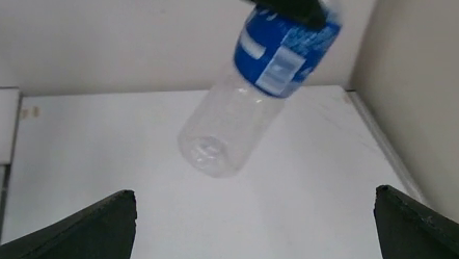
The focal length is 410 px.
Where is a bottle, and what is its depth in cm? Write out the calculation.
Position in the image: (278, 52)
Opposite edges: (241, 33), (304, 79)
Size in the image = sqrt((304 - 241)**2 + (79 - 33)**2) = 78 px
Physical size ~ 5.7 cm
Depth = focal length * physical size / size in the image = 410 * 5.7 / 78 = 30.0 cm
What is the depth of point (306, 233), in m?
0.697
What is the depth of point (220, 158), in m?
0.354
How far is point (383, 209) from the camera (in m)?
0.137
